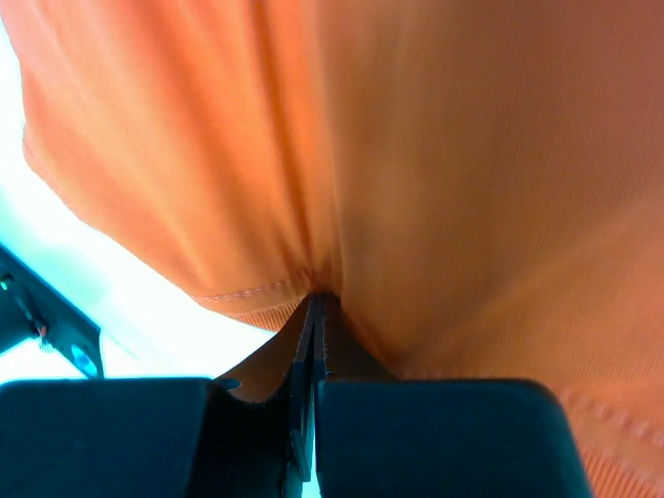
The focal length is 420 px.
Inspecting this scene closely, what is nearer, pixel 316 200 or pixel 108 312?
pixel 316 200

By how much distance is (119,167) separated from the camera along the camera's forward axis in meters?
0.186

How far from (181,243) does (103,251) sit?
0.101 m

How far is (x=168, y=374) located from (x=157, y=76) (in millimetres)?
208

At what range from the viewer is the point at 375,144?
116 millimetres

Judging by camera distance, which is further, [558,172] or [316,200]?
[316,200]

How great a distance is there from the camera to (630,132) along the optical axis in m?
0.086

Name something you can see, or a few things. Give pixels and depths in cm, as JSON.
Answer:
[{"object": "hemmed orange fabric", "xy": [436, 154], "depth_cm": 10.8}]

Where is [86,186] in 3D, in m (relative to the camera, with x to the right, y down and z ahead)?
(-0.118, -0.030, 0.199)

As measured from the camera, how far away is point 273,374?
0.080 metres

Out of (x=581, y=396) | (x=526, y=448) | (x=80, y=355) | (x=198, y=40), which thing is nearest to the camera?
(x=526, y=448)

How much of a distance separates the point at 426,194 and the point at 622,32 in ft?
0.174

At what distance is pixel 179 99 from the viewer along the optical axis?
147 mm

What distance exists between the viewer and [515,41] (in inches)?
3.45

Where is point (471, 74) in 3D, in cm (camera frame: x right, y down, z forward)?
(3.2, -4.0, 9.5)

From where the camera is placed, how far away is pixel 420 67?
100 millimetres

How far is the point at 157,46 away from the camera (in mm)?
142

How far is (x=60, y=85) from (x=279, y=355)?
172 mm
